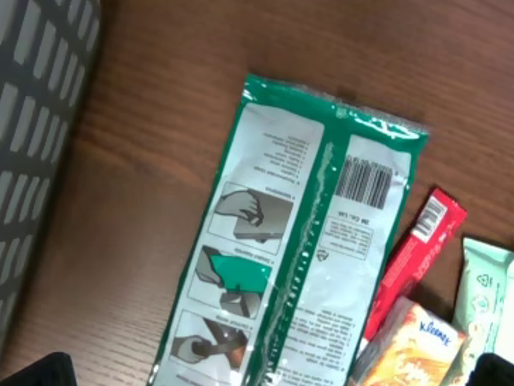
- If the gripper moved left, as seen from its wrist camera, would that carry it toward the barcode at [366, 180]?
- No.
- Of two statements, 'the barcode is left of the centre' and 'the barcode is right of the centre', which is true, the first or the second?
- The second.
